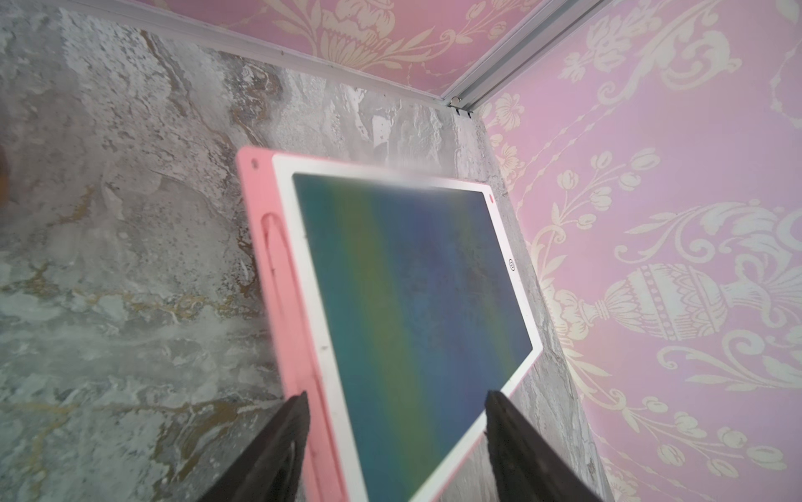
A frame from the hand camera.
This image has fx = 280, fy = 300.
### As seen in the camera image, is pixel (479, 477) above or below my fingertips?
below

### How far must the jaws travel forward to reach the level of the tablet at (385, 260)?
0.098 m

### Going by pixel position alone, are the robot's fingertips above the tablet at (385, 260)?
no

